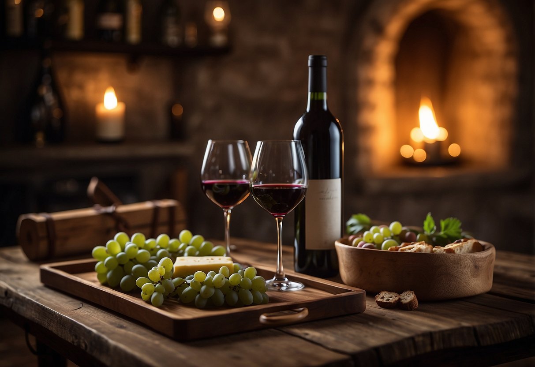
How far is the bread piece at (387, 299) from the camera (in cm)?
98.3
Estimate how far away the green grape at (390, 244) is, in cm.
109.1
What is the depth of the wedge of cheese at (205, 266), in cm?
101.3
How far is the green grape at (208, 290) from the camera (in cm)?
91.6
